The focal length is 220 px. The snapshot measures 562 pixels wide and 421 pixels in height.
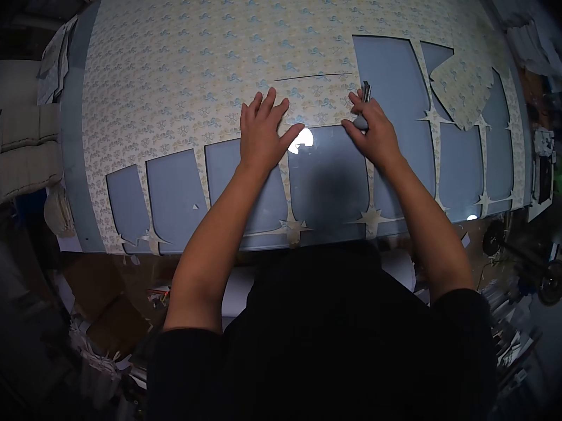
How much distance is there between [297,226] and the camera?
0.47 meters

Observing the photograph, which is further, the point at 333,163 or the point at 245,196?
the point at 333,163

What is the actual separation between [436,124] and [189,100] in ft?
1.92

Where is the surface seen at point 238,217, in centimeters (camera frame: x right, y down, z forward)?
(-7.1, 1.2, 35.4)

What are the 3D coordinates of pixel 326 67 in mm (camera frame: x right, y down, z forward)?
(97, -305, 379)

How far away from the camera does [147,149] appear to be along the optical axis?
460 mm

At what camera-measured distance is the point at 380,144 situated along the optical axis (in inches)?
14.20

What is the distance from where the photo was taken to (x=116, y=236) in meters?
0.54

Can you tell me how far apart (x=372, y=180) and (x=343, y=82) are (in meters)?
0.22

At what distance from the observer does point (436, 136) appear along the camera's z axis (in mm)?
389

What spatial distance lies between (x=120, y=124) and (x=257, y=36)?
434 mm

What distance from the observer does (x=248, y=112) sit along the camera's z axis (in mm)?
395

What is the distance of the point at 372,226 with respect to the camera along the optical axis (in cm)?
45.4

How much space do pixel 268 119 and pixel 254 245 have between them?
11.18 inches

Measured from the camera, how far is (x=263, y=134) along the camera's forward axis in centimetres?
38.2

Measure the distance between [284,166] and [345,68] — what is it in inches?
10.16

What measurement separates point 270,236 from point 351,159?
25.0 cm

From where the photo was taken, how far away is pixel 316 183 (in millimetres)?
447

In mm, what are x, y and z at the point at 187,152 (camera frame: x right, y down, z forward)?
(-218, -133, 455)
